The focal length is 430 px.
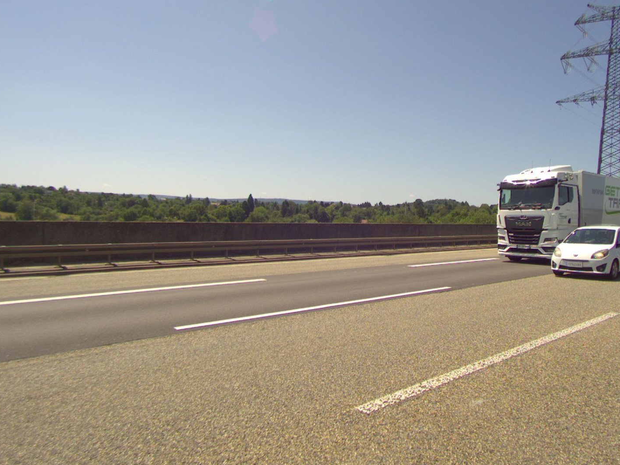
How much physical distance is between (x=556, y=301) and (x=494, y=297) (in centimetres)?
110

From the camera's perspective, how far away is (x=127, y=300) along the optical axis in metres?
8.43

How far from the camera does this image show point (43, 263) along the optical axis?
44.9 ft

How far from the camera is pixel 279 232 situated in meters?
18.8

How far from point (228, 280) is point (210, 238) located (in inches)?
225

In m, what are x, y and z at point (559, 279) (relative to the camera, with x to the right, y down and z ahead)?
(6.41, 1.17, 10.77)

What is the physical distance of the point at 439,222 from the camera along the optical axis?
1012 inches

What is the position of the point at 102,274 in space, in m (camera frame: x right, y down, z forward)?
(-5.86, 1.13, 12.74)

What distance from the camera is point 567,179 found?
1565 centimetres

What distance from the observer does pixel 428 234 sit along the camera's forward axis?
2503cm

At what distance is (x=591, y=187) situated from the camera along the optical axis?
664 inches

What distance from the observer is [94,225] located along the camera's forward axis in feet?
47.8

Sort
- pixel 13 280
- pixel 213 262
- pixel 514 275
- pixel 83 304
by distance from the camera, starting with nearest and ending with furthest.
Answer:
pixel 83 304, pixel 13 280, pixel 514 275, pixel 213 262

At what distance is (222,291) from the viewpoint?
9.51 meters

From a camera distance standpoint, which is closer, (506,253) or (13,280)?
(13,280)

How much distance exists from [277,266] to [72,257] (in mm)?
6408

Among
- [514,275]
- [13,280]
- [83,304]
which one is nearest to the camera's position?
[83,304]

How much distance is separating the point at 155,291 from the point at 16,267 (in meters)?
5.87

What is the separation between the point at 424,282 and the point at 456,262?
6082 millimetres

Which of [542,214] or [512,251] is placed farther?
[512,251]

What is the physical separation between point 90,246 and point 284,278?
242 inches

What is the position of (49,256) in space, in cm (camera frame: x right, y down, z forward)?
(-735, 63, 1283)

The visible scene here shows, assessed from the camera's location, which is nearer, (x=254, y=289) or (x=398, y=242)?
(x=254, y=289)
